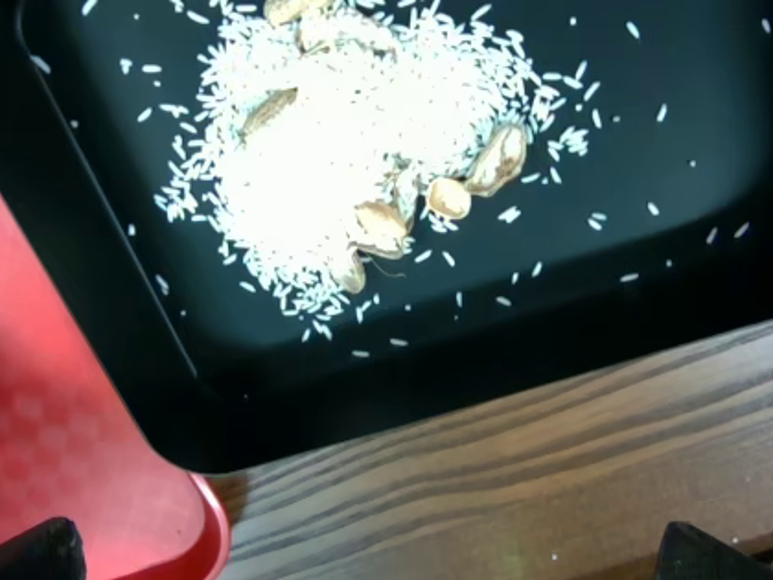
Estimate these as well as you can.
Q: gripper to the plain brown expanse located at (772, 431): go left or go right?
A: Right
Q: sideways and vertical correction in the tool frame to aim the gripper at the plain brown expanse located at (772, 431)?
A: Right: 0.180 meters / down: 0.080 meters
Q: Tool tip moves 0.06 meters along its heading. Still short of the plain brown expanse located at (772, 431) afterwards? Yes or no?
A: Yes
